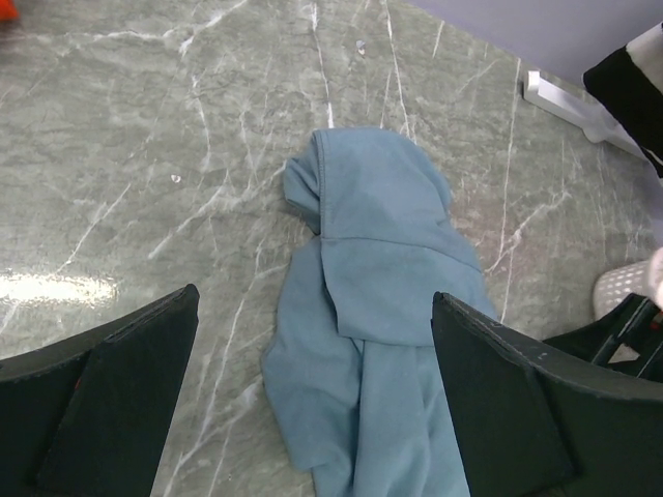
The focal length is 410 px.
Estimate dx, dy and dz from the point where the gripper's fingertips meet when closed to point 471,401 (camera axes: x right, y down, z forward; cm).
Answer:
(4.4, 2.2, -4.2)

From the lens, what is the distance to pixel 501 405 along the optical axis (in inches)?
3.48

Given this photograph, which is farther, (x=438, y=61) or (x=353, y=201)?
(x=438, y=61)

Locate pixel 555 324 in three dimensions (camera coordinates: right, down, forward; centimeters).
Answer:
(29.0, 9.5, 51.8)

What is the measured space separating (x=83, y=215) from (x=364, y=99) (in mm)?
287

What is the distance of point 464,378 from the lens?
0.11 meters

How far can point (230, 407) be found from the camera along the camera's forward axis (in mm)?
309

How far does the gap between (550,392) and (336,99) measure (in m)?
0.38

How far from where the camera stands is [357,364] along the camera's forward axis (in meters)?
0.34

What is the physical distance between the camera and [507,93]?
0.55 metres

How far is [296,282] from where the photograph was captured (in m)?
0.33

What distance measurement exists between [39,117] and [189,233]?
127 mm

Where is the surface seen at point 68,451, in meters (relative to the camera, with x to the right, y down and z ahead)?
(-0.050, 0.039, 0.077)

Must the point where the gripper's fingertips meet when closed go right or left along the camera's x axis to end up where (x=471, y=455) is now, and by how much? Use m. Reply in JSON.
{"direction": "right", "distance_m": 0.044}

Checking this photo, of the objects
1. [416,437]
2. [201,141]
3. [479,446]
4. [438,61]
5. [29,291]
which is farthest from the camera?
[438,61]

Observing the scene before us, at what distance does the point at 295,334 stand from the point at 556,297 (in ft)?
1.27

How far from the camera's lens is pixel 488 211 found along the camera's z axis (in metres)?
0.49

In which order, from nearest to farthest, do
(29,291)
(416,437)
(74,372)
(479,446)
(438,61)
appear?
1. (74,372)
2. (479,446)
3. (29,291)
4. (416,437)
5. (438,61)

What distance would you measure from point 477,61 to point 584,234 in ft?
0.96

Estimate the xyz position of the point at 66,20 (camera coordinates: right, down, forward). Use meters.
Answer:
(-0.197, -0.173, 0.299)

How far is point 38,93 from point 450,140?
0.40m

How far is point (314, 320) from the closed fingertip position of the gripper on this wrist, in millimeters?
182

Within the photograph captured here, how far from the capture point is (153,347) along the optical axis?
0.11 meters

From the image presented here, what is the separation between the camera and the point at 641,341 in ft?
1.30

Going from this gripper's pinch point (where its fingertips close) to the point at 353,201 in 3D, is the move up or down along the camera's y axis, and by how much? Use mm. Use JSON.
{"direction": "up", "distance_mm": 57}

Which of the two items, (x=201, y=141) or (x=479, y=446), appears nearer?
(x=479, y=446)

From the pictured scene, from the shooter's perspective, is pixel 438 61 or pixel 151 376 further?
pixel 438 61
